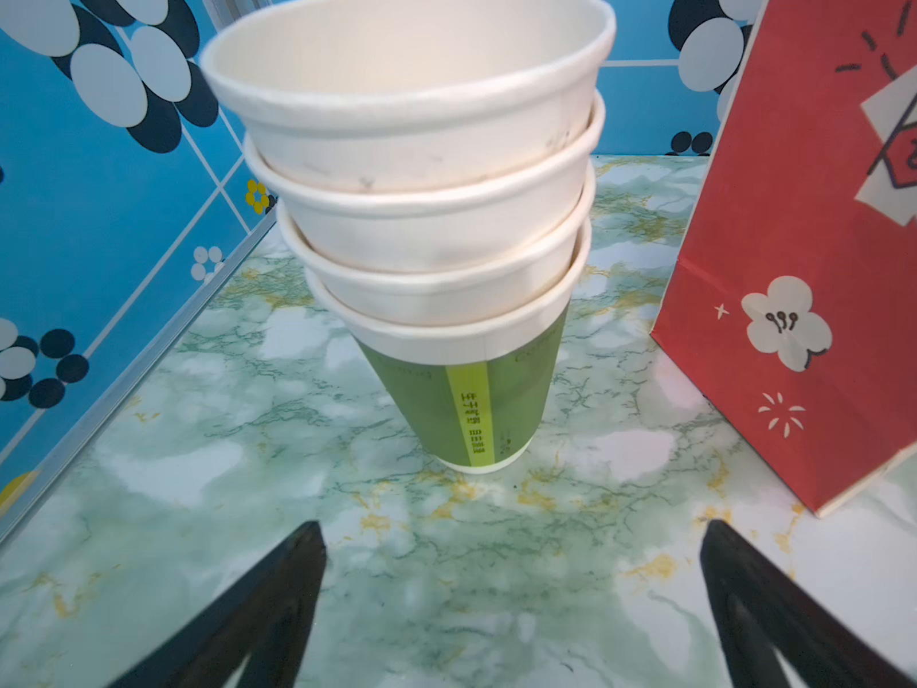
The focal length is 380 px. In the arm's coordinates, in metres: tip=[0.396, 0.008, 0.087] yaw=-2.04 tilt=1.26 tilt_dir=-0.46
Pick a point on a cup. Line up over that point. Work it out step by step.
Cup: pixel (465, 378)
Spot straight below the gripper: (511, 611)
Gap right in the picture ≈ -0.011 m
Gap up in the picture ≈ 0.037 m
Picture right, in the arm's axes = (cos(yaw), sin(yaw)) = (cos(-2.04), sin(-2.04)) = (-0.452, -0.892)
Picture up, in the arm's axes = (-sin(yaw), cos(yaw)) = (0.892, -0.452)
Move = gap right × picture right + gap up × picture up = -0.011 × (-0.452, -0.892) + 0.037 × (0.892, -0.452) = (0.038, -0.007) m
Goal = tip + move = (0.396, 0.008) + (0.038, -0.007) = (0.434, 0.001) m
Length of the move = √(0.038² + (-0.007)²) = 0.039 m
Lined up already (within 0.02 m)? 0.039 ≥ 0.02, so no
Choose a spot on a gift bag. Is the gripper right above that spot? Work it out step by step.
Gift bag: pixel (847, 319)
Spot straight below the gripper: (511, 611)
Gap right in the picture ≈ 0.119 m
Gap up in the picture ≈ 0.064 m
Picture right, in the arm's axes = (cos(yaw), sin(yaw)) = (cos(-2.04), sin(-2.04)) = (-0.452, -0.892)
Picture up, in the arm's axes = (-sin(yaw), cos(yaw)) = (0.892, -0.452)
Move = gap right × picture right + gap up × picture up = 0.119 × (-0.452, -0.892) + 0.064 × (0.892, -0.452) = (0.003, -0.135) m
Goal = tip + move = (0.396, 0.008) + (0.003, -0.135) = (0.399, -0.127) m
Length of the move = √(0.003² + (-0.135)²) = 0.135 m
Lined up (within 0.02 m)? 0.135 ≥ 0.02, so no
